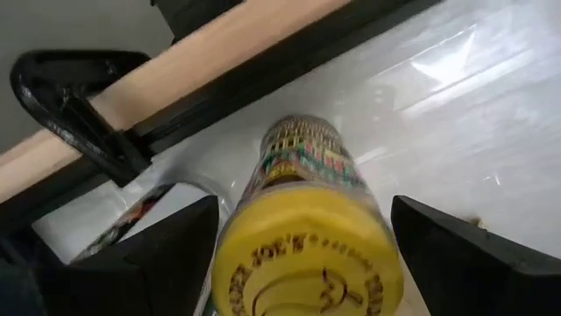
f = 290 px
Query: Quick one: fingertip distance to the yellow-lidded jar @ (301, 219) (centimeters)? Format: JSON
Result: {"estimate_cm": 4.8}
